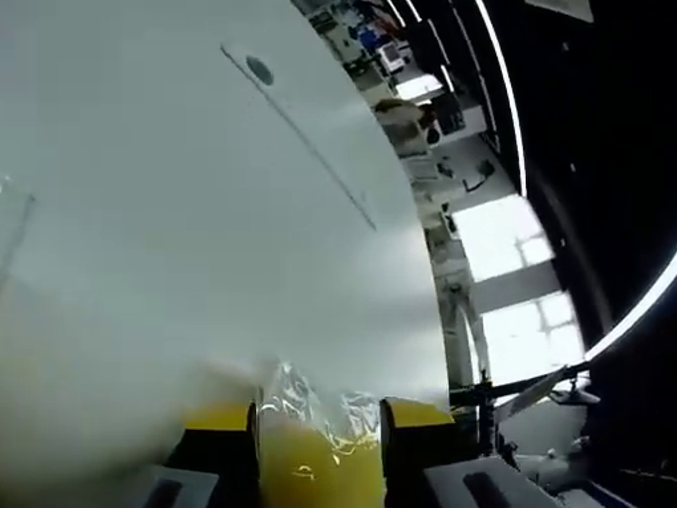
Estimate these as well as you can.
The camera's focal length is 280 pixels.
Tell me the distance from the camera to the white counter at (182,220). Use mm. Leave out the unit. 119
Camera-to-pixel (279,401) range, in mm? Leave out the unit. 136
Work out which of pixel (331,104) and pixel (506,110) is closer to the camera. pixel (331,104)
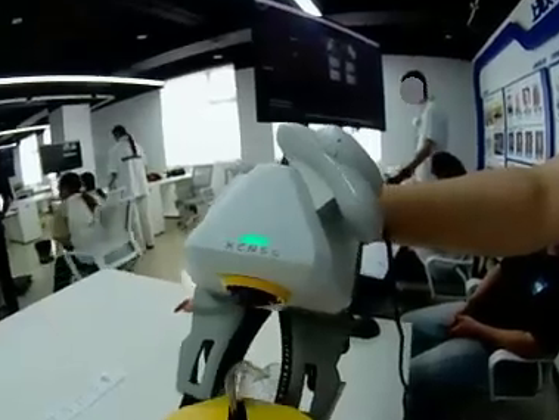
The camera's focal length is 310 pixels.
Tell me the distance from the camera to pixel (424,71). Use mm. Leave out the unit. 3925
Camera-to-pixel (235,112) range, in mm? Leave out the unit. 5163
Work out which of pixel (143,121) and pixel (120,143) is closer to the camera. pixel (120,143)
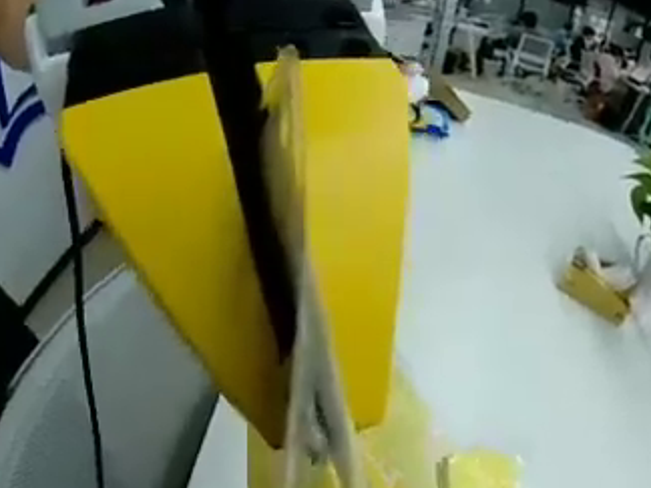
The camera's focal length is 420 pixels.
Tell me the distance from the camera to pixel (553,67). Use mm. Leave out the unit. 4622
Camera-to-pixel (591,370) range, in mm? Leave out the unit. 500
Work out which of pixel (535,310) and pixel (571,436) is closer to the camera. pixel (571,436)
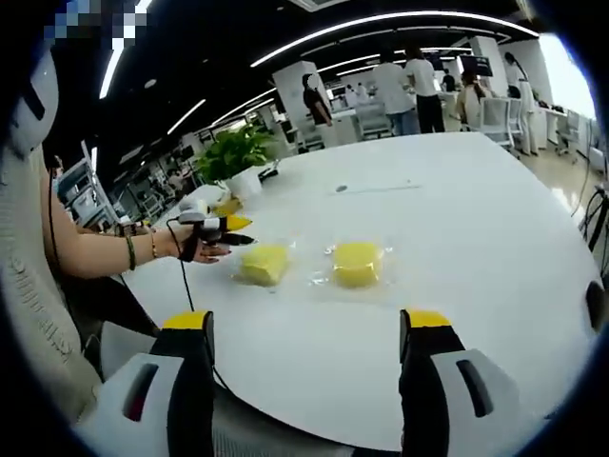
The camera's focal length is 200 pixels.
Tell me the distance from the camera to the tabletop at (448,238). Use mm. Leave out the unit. 311
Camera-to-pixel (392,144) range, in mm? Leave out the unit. 864
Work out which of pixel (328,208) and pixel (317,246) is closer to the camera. pixel (317,246)
